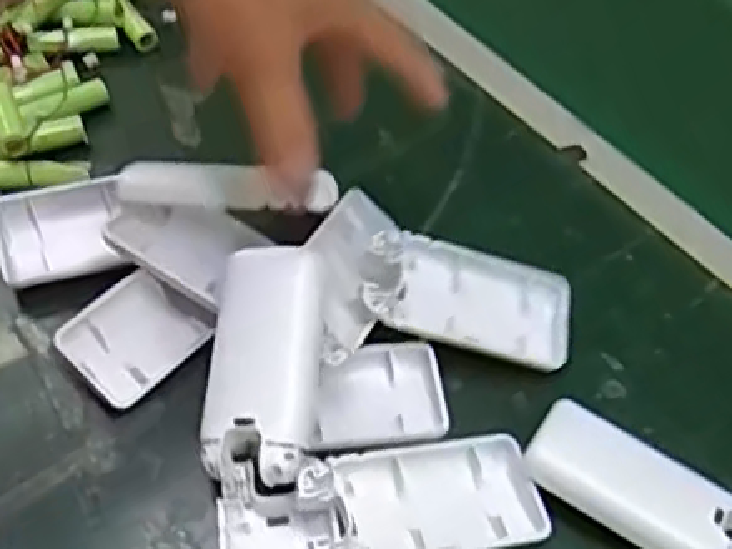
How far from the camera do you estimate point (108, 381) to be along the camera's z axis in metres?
0.394

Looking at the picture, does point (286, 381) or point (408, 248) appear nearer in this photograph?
point (286, 381)

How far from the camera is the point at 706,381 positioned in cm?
42.6

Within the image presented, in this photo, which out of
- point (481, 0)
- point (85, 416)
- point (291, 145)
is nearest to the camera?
point (291, 145)

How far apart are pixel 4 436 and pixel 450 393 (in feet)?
0.616

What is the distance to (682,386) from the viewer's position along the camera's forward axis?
0.424m

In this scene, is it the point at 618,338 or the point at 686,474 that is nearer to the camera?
the point at 686,474

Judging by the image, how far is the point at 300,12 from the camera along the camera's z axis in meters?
0.347

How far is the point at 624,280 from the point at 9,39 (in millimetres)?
349

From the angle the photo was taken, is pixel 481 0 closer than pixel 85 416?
No

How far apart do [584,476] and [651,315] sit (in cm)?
10.8

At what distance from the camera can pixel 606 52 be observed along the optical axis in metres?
0.722

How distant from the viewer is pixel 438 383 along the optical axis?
0.412m

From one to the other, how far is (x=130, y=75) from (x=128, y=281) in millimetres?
165

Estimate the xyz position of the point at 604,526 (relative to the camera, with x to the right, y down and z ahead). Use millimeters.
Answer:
(92, 97, 366)

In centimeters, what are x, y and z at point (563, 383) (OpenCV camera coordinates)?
(8.6, 4.7, 41.5)

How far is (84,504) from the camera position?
37.3 centimetres

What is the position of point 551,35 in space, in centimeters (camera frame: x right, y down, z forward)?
(14.5, -18.7, 74.7)

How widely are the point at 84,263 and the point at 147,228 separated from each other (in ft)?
0.143

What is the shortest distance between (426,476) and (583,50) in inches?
18.14

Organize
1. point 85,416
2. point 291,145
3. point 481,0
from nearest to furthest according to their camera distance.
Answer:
point 291,145 < point 85,416 < point 481,0

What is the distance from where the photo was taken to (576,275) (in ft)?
1.489

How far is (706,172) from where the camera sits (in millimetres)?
701
